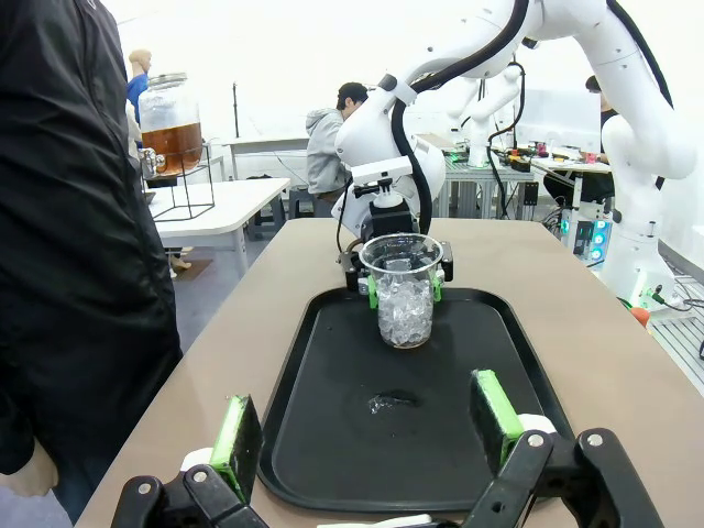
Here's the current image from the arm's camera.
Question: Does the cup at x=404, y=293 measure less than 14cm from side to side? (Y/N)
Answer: Y.

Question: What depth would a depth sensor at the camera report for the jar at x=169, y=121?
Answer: 85.6cm.

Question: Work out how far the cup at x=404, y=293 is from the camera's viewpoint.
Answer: 40.4cm.

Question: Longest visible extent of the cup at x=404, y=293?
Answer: 13.0cm.

